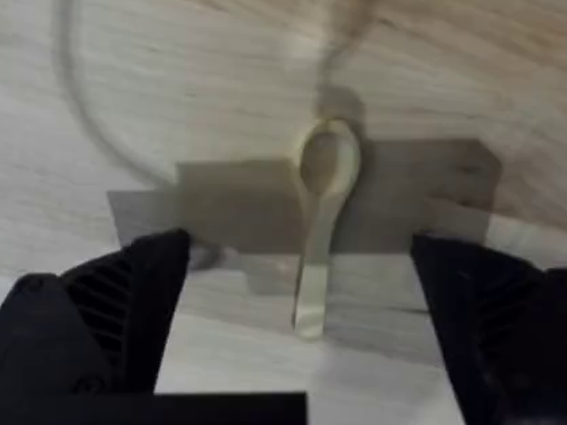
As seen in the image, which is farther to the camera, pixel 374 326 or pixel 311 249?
pixel 374 326

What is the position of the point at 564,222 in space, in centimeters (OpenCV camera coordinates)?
(11.4, 0.4, 19.7)

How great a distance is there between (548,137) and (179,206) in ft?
0.465

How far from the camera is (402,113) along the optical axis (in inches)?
6.83

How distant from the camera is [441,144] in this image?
18.0 cm

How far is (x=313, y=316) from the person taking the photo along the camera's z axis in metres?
0.225

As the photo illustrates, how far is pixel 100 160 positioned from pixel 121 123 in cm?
1.8

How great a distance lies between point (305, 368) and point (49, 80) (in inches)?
6.82

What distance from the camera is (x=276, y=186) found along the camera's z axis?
0.192 m

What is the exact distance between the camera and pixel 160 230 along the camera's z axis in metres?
0.205

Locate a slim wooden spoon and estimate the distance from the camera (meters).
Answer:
(321, 219), 0.194 meters

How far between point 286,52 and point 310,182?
4.8cm

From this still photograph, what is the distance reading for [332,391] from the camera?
0.260m

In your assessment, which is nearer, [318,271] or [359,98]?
[359,98]

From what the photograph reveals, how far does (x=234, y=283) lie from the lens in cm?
22.0

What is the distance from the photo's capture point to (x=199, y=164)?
0.188 m

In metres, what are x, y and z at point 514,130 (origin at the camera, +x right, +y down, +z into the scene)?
(0.083, -0.030, 0.176)

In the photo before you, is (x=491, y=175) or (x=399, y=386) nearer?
(x=491, y=175)
